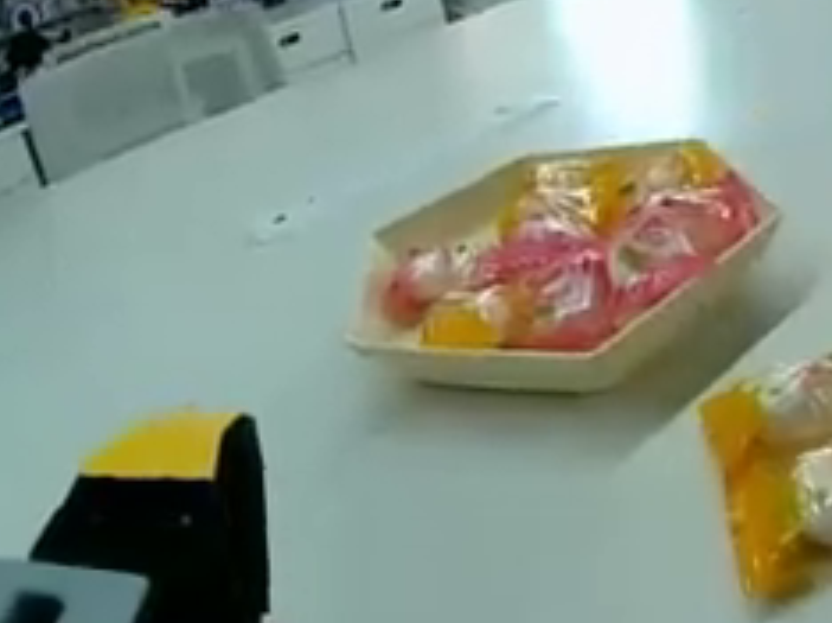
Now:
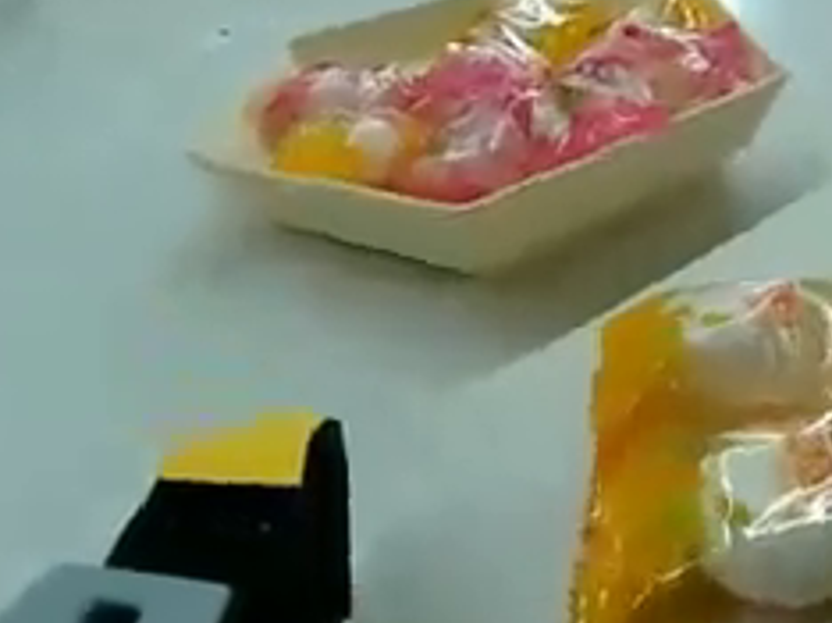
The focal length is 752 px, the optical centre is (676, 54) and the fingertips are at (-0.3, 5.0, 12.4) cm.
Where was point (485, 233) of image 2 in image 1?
[605, 365]
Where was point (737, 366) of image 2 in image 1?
[797, 417]
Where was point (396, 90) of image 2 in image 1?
[483, 264]
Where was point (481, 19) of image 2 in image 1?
[526, 191]
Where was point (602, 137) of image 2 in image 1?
[668, 283]
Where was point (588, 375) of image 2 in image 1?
[700, 440]
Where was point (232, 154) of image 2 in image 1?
[373, 336]
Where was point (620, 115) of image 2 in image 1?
[676, 265]
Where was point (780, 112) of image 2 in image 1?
[782, 237]
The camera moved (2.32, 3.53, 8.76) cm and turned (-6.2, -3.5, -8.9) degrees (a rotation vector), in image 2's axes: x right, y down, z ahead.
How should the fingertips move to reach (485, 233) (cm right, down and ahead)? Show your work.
Same point in image 1: (605, 365)
Lens distortion: large, but it mostly cancels out here
Without the rotation = (605, 365) rotated by (6.2, 3.5, 8.9) degrees = (614, 262)
Shift in x = 614 - 485 = 129 px
Pixels from centre = 614 - 676 = -62 px
Depth = (focal length * move right - pixels from centre * move ahead) / shift = (752 * 2.32 - (-62) * 8.76) / 129 = (1744.64 - (-543.12)) / 129 = 2287.76 / 129 = 17.7 cm
Right of the camera ≈ -4.7 cm
Down from the camera ≈ 4.4 cm
From the fingertips = (right, down, depth) - fingertips = (-4.7, 4.4, 17.7) - (-0.3, 5.0, 12.4) = (-4.4, -0.6, 5.3) cm
Would closing now pinch that exact spot? no
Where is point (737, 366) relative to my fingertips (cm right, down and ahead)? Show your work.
Same point in image 1: (797, 417)
Lens distortion: too large to triangulate
Depth ≈ 13.3 cm
Right of the camera ≈ 1.1 cm
Down from the camera ≈ 5.9 cm
From the fingertips = (right, down, depth) - fingertips = (1.1, 5.9, 13.3) - (-0.3, 5.0, 12.4) = (1.4, 0.9, 0.9) cm
Would closing now pinch that exact spot? maybe
